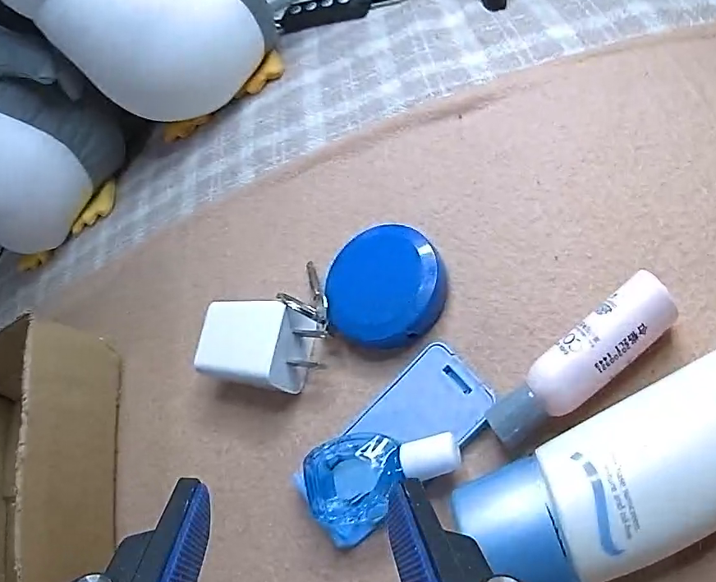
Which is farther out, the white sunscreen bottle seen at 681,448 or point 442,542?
The white sunscreen bottle seen at 681,448.
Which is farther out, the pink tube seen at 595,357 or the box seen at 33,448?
The box.
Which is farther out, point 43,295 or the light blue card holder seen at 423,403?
Point 43,295.
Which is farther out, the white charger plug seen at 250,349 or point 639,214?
The white charger plug seen at 250,349.
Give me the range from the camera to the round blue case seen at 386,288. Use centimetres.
19.5 centimetres.
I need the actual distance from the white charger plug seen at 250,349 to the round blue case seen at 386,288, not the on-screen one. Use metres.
0.061 metres.
